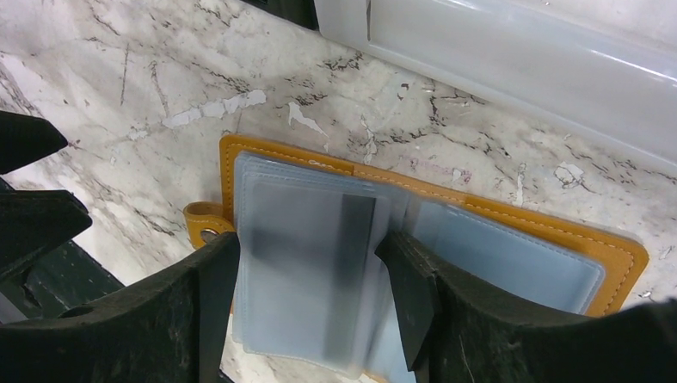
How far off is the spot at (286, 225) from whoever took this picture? 15.6 centimetres
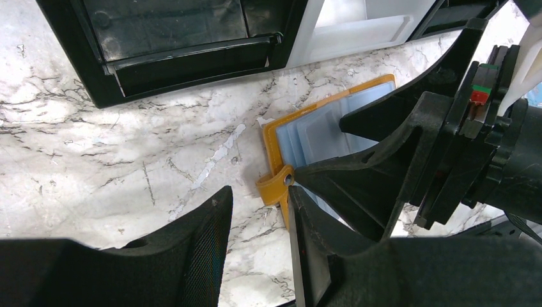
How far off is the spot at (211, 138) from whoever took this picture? 20.9 centimetres
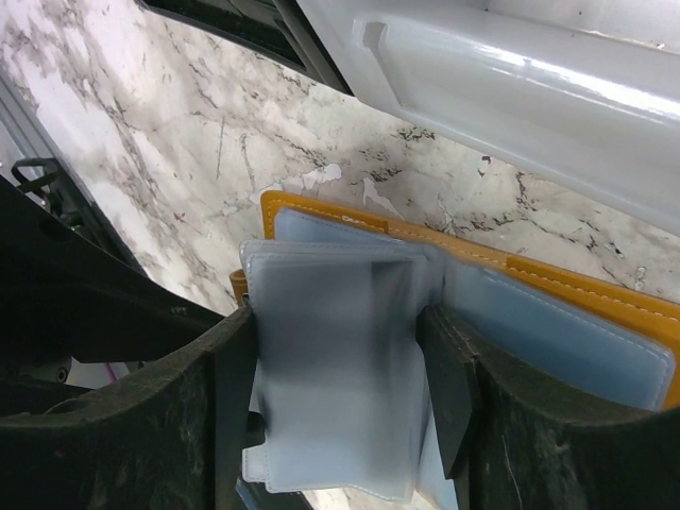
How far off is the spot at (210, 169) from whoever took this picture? 23.6 centimetres
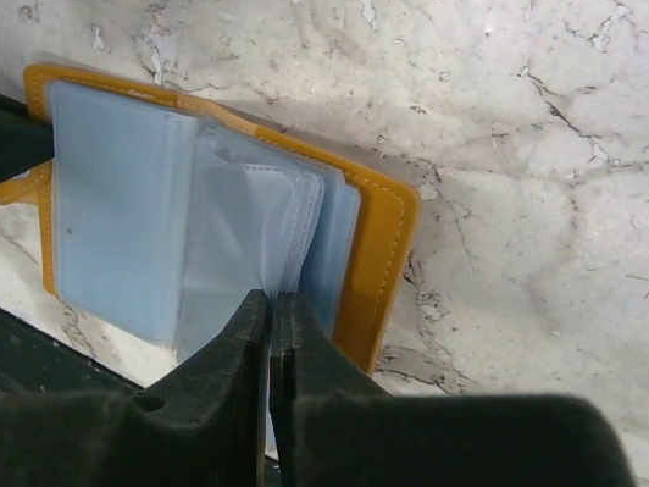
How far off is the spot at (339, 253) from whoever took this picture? 16.3 centimetres
